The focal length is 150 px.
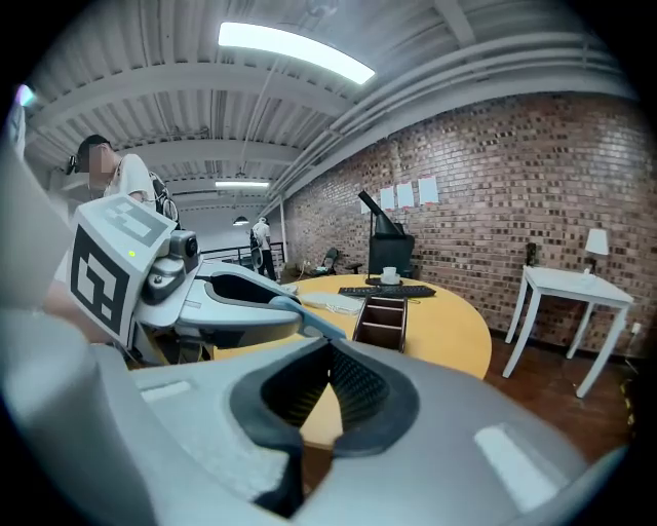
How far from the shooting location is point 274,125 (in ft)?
6.75

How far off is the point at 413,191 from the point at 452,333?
179.8 centimetres

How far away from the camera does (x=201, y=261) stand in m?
0.13

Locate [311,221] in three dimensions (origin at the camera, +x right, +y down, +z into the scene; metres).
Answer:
(-0.459, -0.975, 3.616)

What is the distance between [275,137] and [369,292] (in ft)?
10.71

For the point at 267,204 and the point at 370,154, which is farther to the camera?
the point at 267,204

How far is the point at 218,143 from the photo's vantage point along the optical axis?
2016 millimetres

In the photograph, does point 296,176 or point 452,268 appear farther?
point 296,176

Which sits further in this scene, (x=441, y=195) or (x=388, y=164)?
(x=388, y=164)

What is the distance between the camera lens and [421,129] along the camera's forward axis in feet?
4.45

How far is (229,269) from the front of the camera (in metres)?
0.15

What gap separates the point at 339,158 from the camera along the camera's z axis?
2534mm

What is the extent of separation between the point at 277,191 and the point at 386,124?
3.66 metres

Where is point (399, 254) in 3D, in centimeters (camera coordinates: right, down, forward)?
(74.9, -8.6, 159.7)

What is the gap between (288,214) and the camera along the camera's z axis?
15.263ft

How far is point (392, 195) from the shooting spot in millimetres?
1891

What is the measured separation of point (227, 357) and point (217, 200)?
5.82 meters
